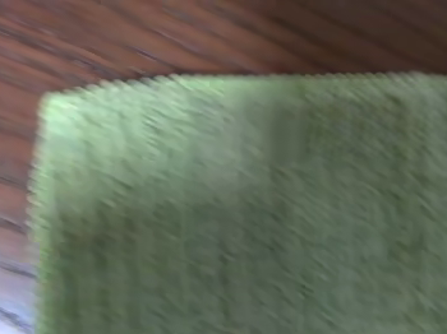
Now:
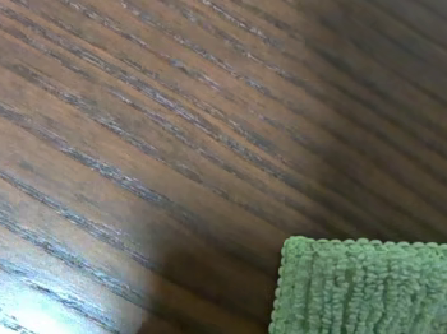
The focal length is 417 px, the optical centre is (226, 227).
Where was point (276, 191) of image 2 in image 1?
[14, 53]
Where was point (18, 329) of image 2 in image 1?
out of view
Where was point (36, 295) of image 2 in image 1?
out of view
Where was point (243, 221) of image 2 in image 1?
out of view
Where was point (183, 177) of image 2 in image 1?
out of view
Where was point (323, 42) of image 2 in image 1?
out of view
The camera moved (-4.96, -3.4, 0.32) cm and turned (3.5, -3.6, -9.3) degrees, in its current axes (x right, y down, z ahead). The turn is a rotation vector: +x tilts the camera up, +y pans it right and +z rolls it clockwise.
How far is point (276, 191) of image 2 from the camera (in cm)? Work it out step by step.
Match in image 1: (14, 53)
Lens distortion: small
Corrected for the turn = (14, 53) rotated by (-3.5, 3.6, 9.3) degrees = (78, 58)
Disparity in x = 78 − 276 = -198 px
Pixels from centre = 78 − 226 = -148 px
Depth = (focal length × move right − pixels from centre × move ahead) / disparity = (417 × (-4.96) − (-148) × 0.32) / (-198) = (-2068.32 − (-47.36)) / (-198) = -2020.96 / (-198) = 10.2 cm
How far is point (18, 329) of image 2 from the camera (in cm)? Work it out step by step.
Match in image 1: out of view, so can't triangulate
Estimated depth ≈ 9.5 cm
